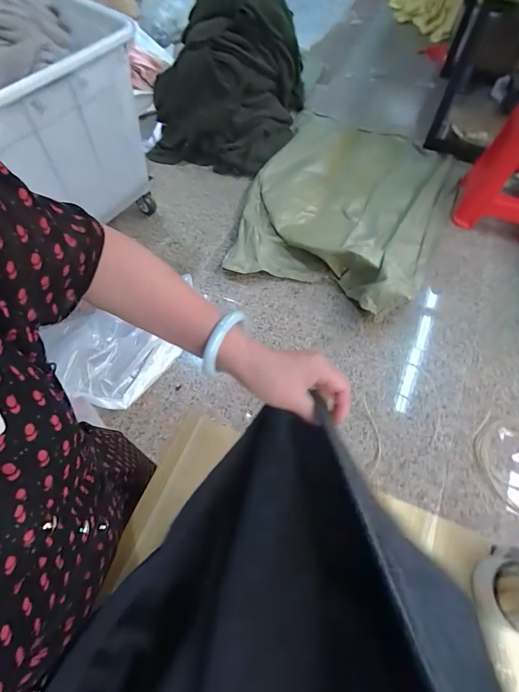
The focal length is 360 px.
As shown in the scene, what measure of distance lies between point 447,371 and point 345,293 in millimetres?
523

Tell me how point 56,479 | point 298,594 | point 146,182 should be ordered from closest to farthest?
point 56,479
point 298,594
point 146,182

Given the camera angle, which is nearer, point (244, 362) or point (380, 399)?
point (244, 362)

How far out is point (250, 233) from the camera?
173.2 centimetres

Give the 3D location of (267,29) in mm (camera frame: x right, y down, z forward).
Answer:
(37, -1485, 1664)

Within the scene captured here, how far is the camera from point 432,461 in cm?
124.0

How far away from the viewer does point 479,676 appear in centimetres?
27.8

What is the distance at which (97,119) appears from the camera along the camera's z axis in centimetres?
129.3

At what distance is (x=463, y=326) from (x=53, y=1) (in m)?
1.907

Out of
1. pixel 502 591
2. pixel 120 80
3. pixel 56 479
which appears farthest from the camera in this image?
pixel 120 80

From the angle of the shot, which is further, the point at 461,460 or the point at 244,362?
the point at 461,460

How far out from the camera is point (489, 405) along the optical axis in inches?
52.30

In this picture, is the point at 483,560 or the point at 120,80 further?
the point at 120,80

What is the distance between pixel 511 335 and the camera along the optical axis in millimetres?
1457

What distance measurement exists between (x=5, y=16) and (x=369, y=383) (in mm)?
1676

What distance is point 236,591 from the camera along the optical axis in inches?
15.14

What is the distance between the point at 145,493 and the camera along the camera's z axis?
527 millimetres

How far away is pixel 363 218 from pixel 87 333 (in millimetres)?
1397

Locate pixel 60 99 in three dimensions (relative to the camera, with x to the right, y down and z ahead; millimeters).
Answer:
(-587, -727, 1046)

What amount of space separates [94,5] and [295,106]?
135.1cm

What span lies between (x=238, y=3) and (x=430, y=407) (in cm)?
210.8

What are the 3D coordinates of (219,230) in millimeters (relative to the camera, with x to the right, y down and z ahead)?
(-197, -570, 1760)

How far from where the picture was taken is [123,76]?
126.4cm
